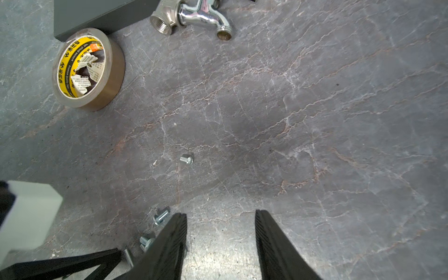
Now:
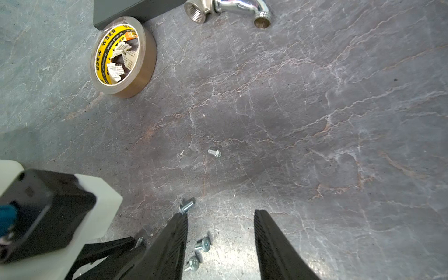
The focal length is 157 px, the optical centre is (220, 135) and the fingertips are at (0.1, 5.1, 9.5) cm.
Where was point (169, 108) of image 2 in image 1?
[140, 119]
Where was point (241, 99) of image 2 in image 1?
[209, 107]
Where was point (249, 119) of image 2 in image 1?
[217, 125]
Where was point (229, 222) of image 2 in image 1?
[204, 227]
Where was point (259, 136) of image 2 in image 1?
[228, 140]
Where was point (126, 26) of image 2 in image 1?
[90, 38]
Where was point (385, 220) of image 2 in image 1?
[337, 207]
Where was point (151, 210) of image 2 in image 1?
[125, 224]
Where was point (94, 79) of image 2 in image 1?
[57, 93]
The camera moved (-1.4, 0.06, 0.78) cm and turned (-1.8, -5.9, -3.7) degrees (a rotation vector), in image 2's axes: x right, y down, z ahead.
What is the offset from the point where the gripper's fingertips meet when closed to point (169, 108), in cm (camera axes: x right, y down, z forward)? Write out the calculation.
In image 1: (140, 119)
Lens distortion: small
Without the rotation = (140, 119) rotated by (1.8, 5.9, 3.7) degrees = (160, 110)
Parallax in x = 160 − 169 = -9 px, too small to triangulate
Estimated depth ≈ 19.6 cm
Right of the camera ≈ -6.3 cm
Down from the camera ≈ -3.1 cm
Offset = (right, down, depth) − fingertips = (-6.3, -3.1, 19.6) − (0.1, 5.1, 9.5) = (-6.4, -8.2, 10.1) cm
Between the fingers? no
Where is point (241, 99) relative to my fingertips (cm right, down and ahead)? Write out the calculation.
In image 1: (209, 107)
Lens distortion: small
Without the rotation = (209, 107) rotated by (1.8, 5.9, 3.7) degrees = (227, 102)
Parallax in x = 227 − 241 = -14 px
Pixels from centre = 227 − 220 = 7 px
Depth = (focal length × move right − pixels from centre × move ahead) / parallax = (157 × (-1.4) − 7 × 0.78) / (-14) = (-219.8 − 5.46) / (-14) = -225.26 / (-14) = 16.1 cm
Right of the camera ≈ 2.1 cm
Down from the camera ≈ -3.4 cm
Offset = (right, down, depth) − fingertips = (2.1, -3.4, 16.1) − (0.1, 5.1, 9.5) = (2.0, -8.5, 6.6) cm
Between the fingers? no
